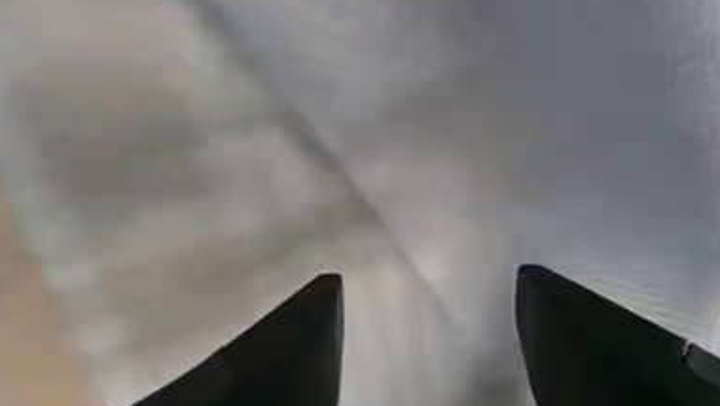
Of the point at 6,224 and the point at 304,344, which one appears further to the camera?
the point at 6,224

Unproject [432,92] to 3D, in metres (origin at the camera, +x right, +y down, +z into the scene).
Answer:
(0.014, -0.021, 0.115)

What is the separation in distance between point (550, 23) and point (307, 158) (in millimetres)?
55

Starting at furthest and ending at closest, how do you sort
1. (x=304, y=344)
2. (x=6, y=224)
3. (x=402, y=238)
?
(x=402, y=238) > (x=6, y=224) > (x=304, y=344)

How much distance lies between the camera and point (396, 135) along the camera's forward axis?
117 millimetres

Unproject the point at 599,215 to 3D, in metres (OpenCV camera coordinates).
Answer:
(0.058, 0.003, 0.146)

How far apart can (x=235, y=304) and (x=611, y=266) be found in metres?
0.095

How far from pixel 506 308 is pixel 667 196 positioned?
5.0 centimetres

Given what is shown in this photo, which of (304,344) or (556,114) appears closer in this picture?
(304,344)

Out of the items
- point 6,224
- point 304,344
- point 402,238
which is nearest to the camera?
point 304,344

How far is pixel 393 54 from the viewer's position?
10.9cm

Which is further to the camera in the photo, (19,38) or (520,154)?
(520,154)

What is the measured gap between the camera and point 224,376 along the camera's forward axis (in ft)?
0.213

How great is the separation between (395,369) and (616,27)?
8.9 centimetres

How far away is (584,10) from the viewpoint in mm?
120

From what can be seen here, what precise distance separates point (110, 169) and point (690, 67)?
124 mm

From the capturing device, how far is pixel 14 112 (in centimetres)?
9.2

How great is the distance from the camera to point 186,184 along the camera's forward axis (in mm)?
106

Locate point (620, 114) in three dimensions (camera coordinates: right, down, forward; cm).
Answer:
(5.8, -2.0, 13.5)

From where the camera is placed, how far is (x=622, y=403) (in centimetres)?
6.9

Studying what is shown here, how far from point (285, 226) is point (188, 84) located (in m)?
0.032

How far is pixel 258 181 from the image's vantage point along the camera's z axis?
0.362ft

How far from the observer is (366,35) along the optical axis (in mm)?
106
